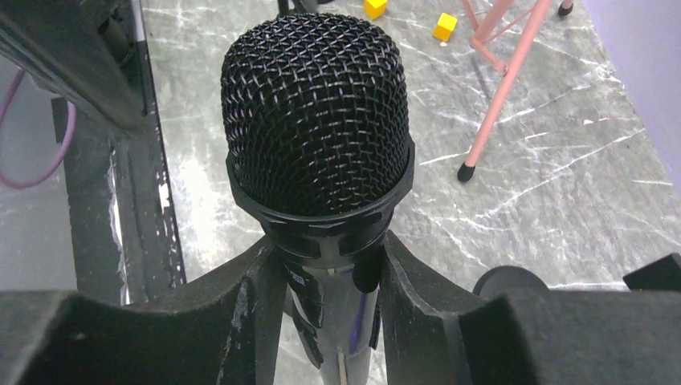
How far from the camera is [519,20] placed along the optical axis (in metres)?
0.566

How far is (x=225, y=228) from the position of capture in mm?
444

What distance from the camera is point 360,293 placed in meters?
0.120

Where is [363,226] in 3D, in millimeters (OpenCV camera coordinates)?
(4, 9, 87)

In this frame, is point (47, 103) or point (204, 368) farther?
point (47, 103)

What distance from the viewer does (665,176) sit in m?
0.523

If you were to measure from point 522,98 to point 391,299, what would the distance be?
0.533 metres

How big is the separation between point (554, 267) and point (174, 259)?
49.8 centimetres

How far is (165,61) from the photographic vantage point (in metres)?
0.494

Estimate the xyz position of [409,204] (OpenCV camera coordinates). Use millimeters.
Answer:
(85, 19, 475)

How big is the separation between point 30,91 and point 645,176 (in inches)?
34.71

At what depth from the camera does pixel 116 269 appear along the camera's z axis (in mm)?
415

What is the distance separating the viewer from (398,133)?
0.269 ft

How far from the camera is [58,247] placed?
1.364 feet

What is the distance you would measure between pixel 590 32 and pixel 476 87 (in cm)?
24.2

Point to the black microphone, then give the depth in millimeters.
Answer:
(317, 104), 69 millimeters

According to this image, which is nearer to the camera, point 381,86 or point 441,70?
point 381,86

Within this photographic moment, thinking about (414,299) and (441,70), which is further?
(441,70)
